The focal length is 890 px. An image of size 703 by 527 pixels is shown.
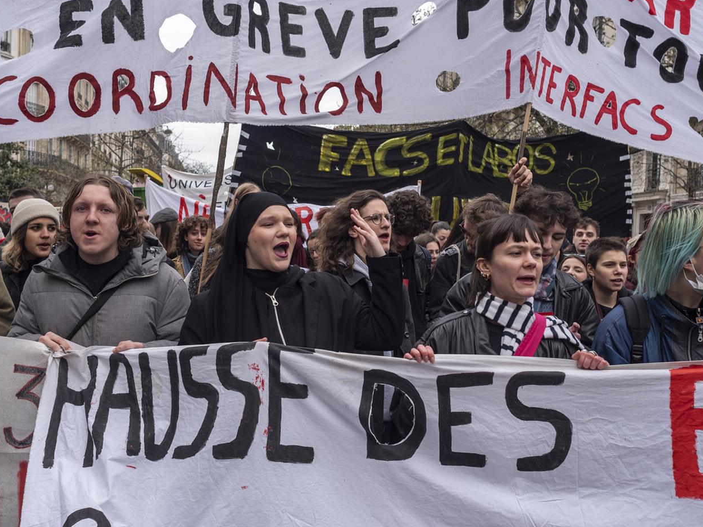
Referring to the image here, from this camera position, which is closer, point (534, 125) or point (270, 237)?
point (270, 237)

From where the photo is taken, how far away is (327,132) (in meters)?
7.18

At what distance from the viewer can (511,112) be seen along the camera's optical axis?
1683cm

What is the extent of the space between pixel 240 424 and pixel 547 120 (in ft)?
44.6

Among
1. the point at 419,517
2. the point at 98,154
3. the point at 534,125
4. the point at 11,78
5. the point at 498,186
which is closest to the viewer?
the point at 419,517

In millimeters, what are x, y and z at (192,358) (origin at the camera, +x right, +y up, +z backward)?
(-554, -332, -3078)

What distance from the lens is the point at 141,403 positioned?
3.11 meters

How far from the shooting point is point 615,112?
4.23 metres

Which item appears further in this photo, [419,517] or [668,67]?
[668,67]

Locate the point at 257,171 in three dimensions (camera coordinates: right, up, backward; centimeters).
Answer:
(-73, 71, -685)

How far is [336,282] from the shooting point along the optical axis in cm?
329

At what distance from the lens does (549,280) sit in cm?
398

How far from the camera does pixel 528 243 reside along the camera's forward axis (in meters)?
3.08

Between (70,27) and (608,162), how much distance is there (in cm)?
454

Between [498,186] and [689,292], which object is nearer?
[689,292]

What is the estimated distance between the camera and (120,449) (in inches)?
120

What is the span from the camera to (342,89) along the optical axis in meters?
4.02

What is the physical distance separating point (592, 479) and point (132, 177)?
19.4 m

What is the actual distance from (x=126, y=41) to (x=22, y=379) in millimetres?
1548

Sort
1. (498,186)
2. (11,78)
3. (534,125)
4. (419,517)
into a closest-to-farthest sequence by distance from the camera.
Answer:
(419,517)
(11,78)
(498,186)
(534,125)

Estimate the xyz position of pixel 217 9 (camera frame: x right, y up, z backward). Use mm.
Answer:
(-591, 1122, -3909)

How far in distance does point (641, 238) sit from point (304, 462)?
2471mm

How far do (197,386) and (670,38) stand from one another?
286 centimetres
